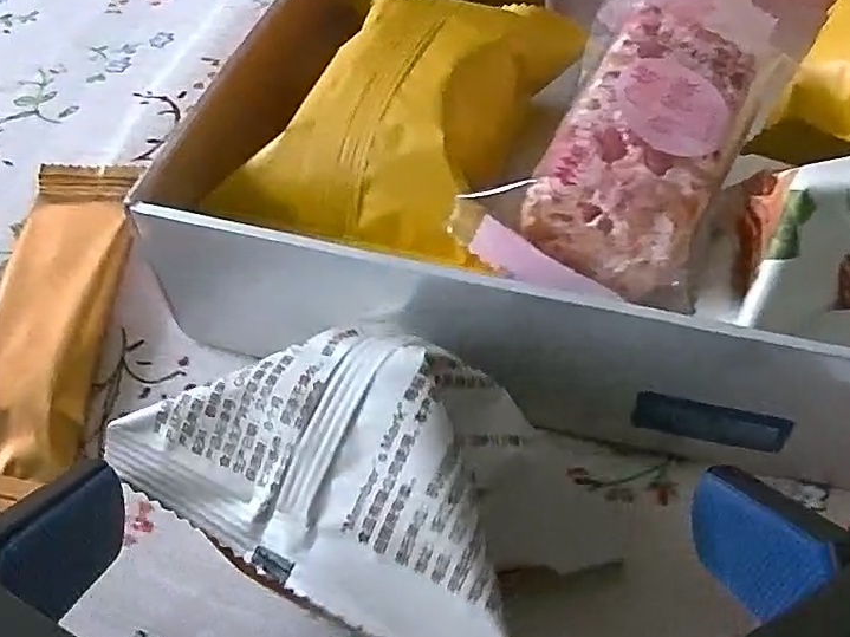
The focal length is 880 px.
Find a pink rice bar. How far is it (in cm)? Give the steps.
Position in the image: (614, 207)
Edge pixels: (569, 113), (719, 188)
Span in pixels = √((719 - 569)² + (188 - 113)²) = 168 px
Real span ≈ 3.5 cm
Distance = focal length · real span / span in pixels = 880 · 3.5 / 168 = 18.3 cm
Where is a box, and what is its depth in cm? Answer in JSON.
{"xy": [621, 372], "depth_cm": 16.0}
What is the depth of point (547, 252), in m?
0.18
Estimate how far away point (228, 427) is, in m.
0.13
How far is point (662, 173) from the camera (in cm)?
17.6
